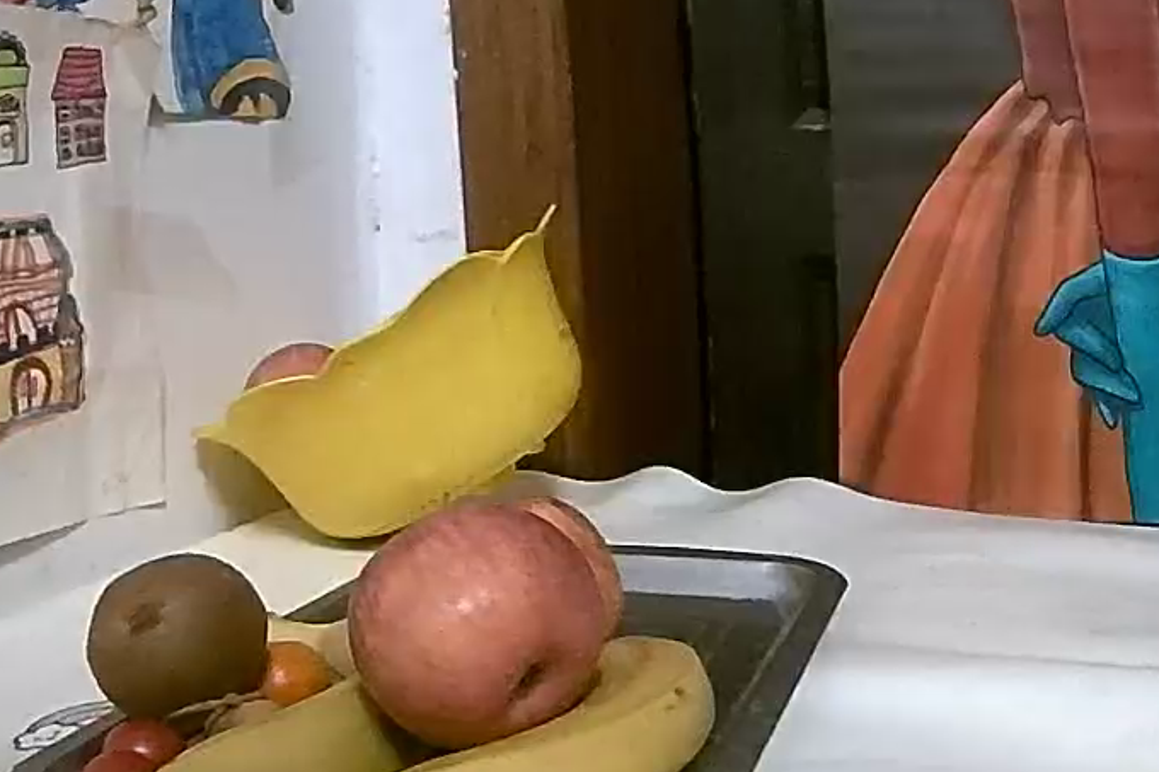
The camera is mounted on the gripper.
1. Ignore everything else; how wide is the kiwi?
55 millimeters
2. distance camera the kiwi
368 millimeters
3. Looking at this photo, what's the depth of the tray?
515 millimeters
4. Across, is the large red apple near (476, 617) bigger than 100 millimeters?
no
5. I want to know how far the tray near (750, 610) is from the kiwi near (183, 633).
247 millimeters
